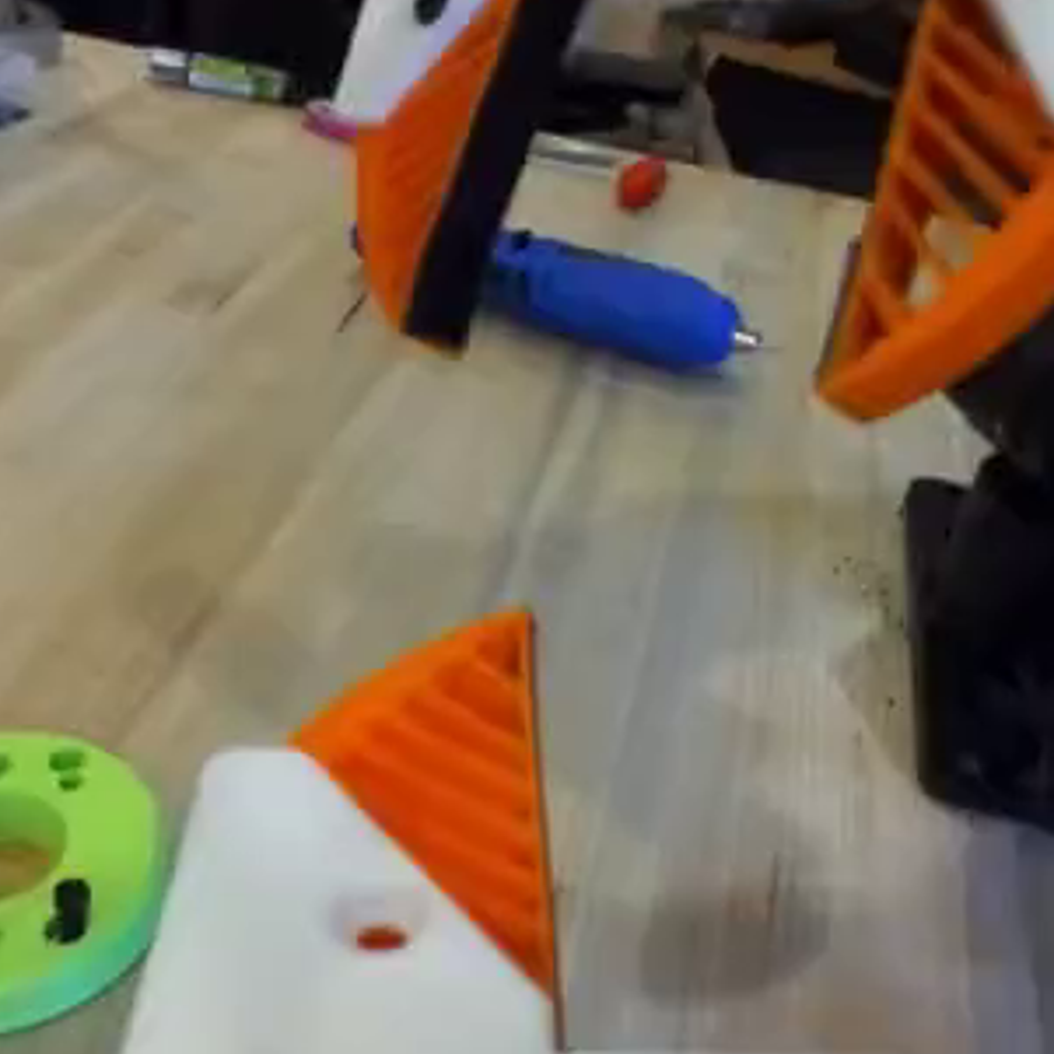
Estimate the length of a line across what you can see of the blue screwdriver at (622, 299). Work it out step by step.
Physical size: about 4.7 cm
Endpoints: (605, 353), (635, 259)
Size in pixels = sqrt((635 - 605)^2 + (353 - 259)^2) = 99 px
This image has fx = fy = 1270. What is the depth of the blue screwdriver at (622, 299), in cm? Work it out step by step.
Distance from the camera = focal length * physical size / size in pixels = 1270 * 4.7 / 99 = 60.3 cm
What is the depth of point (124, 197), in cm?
71.3
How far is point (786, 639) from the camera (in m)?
0.477
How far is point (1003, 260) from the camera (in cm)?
19.0
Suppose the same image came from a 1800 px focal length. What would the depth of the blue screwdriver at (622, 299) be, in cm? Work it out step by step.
Distance from the camera = focal length * physical size / size in pixels = 1800 * 4.7 / 99 = 85.5 cm
